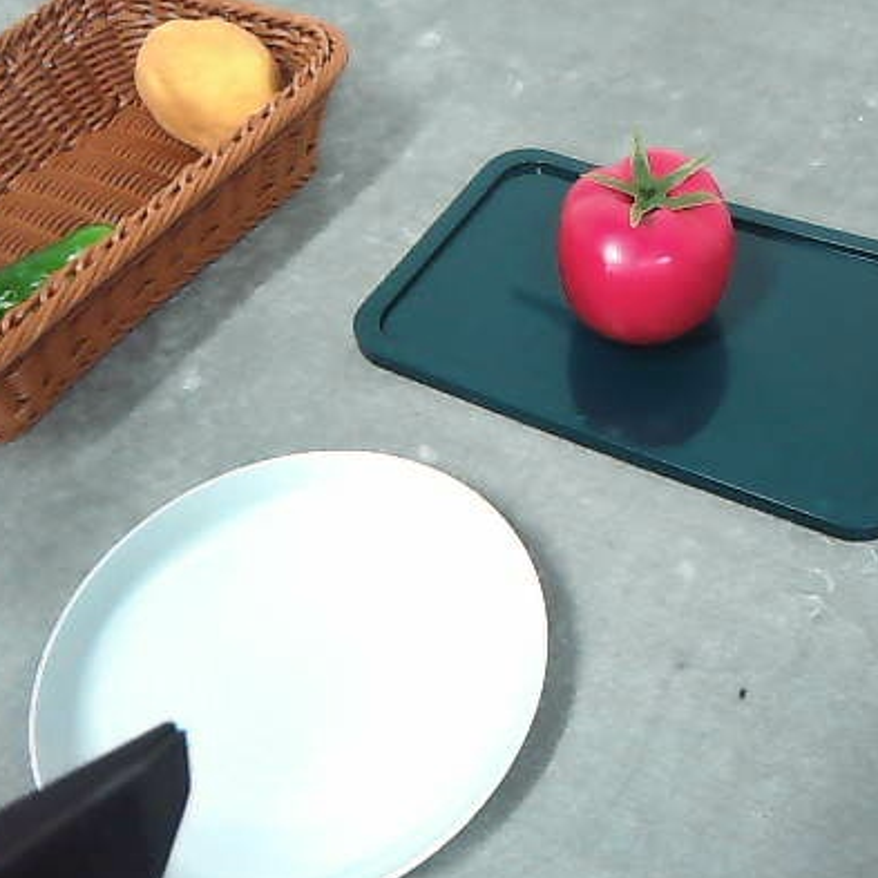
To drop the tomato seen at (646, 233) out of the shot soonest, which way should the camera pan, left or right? left
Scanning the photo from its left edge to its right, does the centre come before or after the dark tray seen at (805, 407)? before
